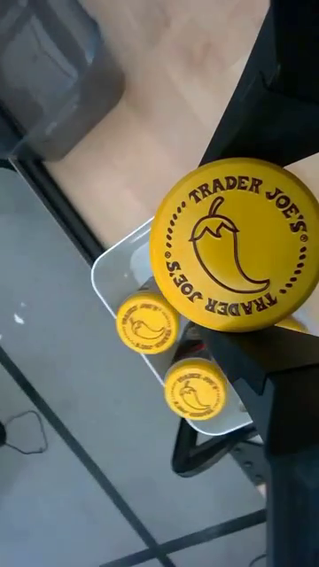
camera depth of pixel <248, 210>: 7.3 cm
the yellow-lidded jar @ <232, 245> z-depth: 7.5 cm
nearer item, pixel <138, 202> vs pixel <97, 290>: pixel <97, 290>
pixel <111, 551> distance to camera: 167.0 cm
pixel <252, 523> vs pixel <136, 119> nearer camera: pixel <136, 119>
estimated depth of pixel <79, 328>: 134.4 cm
